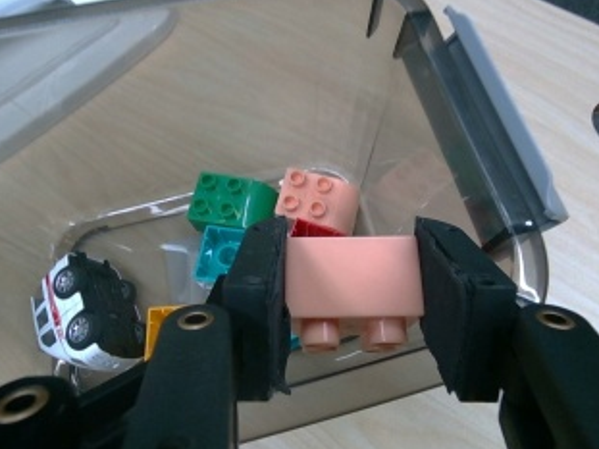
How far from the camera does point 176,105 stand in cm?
22.2

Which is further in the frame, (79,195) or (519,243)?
(79,195)

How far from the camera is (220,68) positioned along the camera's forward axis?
0.21 meters

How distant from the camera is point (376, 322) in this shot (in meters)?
0.09

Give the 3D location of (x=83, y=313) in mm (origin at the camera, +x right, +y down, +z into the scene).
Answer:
(-102, 42, 200)

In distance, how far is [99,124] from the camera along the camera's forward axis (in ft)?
0.72

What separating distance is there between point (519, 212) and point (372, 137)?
11.3cm

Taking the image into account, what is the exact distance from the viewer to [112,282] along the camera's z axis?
23.2cm

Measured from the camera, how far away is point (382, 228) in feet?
0.81

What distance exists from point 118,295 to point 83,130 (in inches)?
3.52

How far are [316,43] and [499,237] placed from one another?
0.13m

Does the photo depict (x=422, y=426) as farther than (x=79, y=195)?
No

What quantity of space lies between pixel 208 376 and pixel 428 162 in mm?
138

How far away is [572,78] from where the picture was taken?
0.31 m

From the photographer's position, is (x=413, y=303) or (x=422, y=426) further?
(x=422, y=426)

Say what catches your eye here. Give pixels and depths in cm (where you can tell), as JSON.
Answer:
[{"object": "red brick", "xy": [318, 228]}, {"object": "yellow block", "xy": [153, 330]}, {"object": "pink plastic brick", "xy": [351, 276], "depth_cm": 9.5}]

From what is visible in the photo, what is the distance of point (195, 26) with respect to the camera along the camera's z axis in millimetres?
183

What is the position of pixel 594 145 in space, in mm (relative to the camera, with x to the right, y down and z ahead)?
(207, -56, 284)
